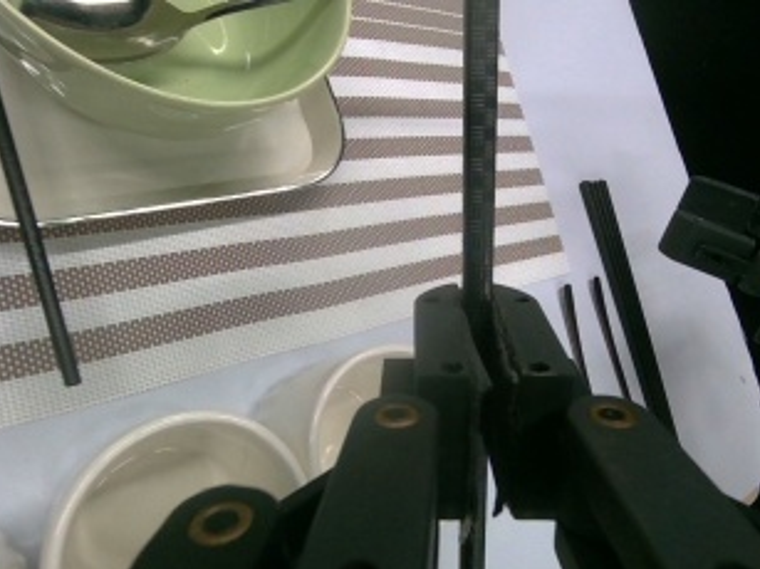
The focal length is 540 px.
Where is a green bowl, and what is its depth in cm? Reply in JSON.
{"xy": [248, 58], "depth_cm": 22.3}
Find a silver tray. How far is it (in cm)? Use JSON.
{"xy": [102, 171], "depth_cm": 19.6}
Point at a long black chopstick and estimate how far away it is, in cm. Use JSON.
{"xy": [11, 179], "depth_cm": 16.2}
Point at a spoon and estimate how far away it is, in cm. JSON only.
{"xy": [115, 30], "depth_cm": 18.1}
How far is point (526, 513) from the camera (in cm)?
8.1
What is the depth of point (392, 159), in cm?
28.0
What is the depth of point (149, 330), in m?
0.197
